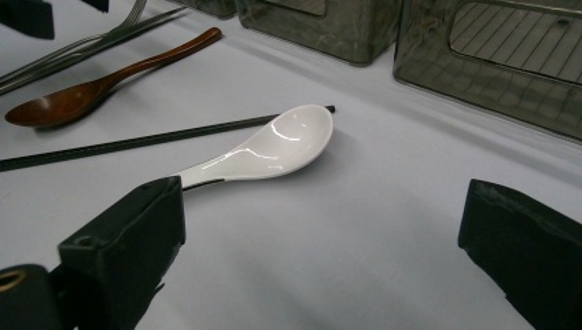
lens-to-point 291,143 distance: 0.168 m
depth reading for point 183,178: 0.172 m
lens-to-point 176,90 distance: 0.241 m
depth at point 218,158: 0.173 m
